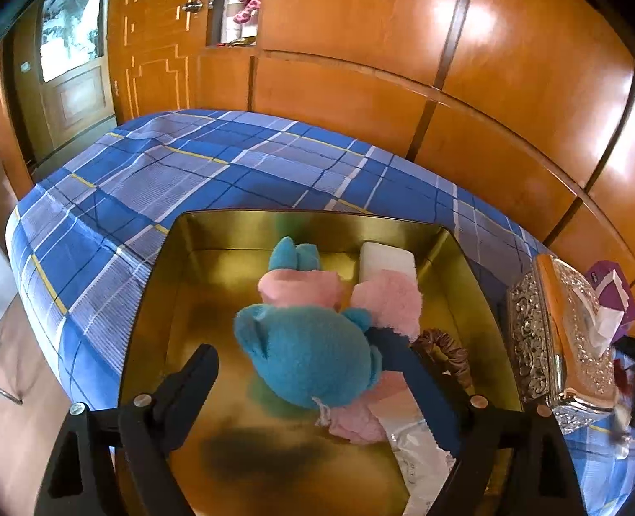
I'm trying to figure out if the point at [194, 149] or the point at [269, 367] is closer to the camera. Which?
point at [269, 367]

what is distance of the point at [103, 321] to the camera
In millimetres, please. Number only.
171

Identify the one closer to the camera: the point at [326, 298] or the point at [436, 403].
point at [436, 403]

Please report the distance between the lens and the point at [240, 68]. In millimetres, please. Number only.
466

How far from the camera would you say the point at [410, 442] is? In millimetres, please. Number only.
120

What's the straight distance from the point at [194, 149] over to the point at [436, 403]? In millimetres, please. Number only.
474

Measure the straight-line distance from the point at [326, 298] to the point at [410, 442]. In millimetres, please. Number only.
117

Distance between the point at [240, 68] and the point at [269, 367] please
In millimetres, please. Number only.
634

